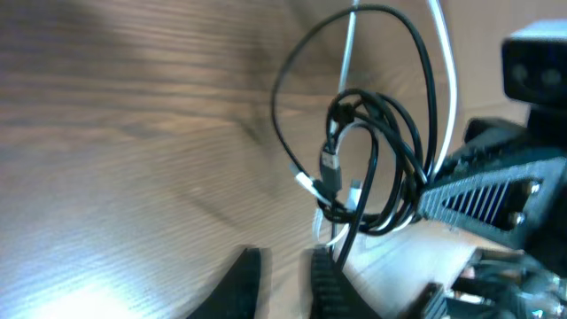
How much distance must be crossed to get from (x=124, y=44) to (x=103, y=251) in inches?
6.30

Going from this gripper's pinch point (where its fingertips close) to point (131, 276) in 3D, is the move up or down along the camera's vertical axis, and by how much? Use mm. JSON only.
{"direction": "down", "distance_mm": 57}

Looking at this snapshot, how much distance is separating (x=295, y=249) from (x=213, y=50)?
23.7 centimetres

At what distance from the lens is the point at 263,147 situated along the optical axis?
31.7cm

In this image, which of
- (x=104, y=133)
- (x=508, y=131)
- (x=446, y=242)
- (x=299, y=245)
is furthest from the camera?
(x=446, y=242)

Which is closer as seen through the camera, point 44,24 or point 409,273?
point 44,24

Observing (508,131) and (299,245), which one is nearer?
(508,131)

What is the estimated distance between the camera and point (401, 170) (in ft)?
0.545

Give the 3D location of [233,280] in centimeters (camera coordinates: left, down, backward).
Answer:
(1.3, 2.9, -7.0)

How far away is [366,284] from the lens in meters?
0.436

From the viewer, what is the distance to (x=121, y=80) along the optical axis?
0.738ft

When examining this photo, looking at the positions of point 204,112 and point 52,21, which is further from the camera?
point 204,112

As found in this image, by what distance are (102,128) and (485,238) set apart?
269mm

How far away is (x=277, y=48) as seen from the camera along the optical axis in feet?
1.116

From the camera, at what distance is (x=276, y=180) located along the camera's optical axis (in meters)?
0.328

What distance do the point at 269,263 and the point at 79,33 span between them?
26.7 centimetres

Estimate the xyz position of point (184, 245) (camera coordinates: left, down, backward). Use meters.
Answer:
(0.089, 0.075, -0.252)

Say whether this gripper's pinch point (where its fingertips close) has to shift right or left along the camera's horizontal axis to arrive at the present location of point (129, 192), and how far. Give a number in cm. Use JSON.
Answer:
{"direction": "left", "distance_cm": 12.1}

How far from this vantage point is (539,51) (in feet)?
0.511

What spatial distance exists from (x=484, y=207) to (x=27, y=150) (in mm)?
282

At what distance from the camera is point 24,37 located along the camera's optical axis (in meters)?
0.187

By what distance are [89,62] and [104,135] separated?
0.054 meters

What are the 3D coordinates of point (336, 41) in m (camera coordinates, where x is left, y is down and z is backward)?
(-0.074, -0.173, -0.419)

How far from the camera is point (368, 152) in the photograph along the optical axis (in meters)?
0.460

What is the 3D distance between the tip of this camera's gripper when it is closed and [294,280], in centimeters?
26.5

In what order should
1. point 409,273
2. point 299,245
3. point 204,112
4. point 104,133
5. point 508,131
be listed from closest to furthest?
point 508,131
point 104,133
point 204,112
point 299,245
point 409,273

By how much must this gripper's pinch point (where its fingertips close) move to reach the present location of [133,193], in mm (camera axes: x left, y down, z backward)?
(119, -7, -131)
